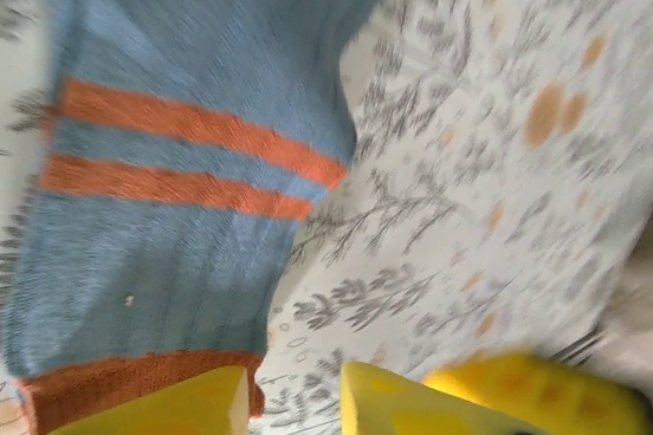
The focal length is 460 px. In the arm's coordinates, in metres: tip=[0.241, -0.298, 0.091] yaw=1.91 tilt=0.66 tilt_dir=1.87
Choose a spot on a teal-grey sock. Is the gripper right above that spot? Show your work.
Teal-grey sock: pixel (175, 241)
Spot straight below the gripper: (157, 251)
Offset right in the picture ≈ 0.006 m
Offset up in the picture ≈ 0.002 m
Picture right, in the arm's axes = (cos(yaw), sin(yaw)) = (cos(1.91), sin(1.91)) = (-0.333, 0.943)
Picture up, in the arm's axes = (-sin(yaw), cos(yaw)) = (-0.943, -0.333)
Move = offset right × picture right + offset up × picture up = 0.006 × (-0.333, 0.943) + 0.002 × (-0.943, -0.333) = (-0.004, 0.005) m
Target = tip + move = (0.241, -0.298) + (-0.004, 0.005) = (0.237, -0.293) m
Length of the move = √((-0.004)² + 0.005²) = 0.006 m
Lined up (within 0.02 m)? 0.006 < 0.02, so yes
